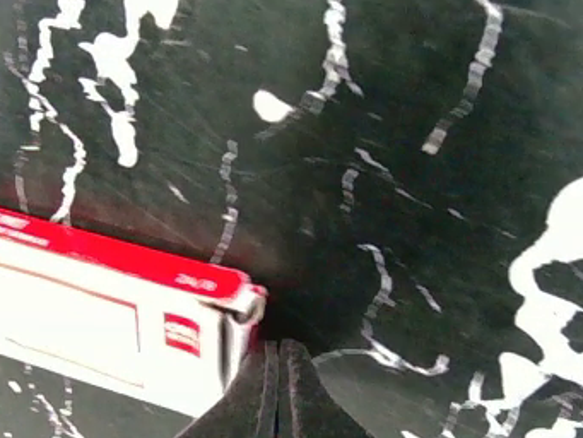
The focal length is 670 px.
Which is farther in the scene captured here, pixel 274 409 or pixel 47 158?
pixel 47 158

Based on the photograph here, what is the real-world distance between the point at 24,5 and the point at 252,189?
53mm

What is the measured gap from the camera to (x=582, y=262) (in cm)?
11.4

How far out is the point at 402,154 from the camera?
0.11m

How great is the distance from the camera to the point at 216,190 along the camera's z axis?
13.2cm

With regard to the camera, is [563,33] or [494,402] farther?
[494,402]

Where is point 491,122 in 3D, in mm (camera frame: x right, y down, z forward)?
(31, -15, 106)

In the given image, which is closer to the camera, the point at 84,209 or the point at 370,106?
the point at 370,106

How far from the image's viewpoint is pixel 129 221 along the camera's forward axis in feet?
0.47

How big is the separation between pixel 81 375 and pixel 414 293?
0.09 meters

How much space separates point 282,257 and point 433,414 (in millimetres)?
49

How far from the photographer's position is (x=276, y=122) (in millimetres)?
119

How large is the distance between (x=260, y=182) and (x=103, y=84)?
3.5cm

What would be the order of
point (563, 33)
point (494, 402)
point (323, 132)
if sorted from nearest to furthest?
point (563, 33) → point (323, 132) → point (494, 402)

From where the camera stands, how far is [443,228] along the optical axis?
0.12m

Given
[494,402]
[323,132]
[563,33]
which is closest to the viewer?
[563,33]

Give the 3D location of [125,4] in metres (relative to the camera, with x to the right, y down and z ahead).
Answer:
(-0.028, -0.036, 0.117)

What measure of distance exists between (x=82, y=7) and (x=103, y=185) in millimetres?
37

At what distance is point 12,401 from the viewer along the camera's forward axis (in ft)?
0.67

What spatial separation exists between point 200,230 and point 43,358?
0.06 meters

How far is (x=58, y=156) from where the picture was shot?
141 millimetres

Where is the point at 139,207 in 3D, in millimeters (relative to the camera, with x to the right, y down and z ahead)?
(-32, -2, 141)

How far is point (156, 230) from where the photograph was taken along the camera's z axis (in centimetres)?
14.3
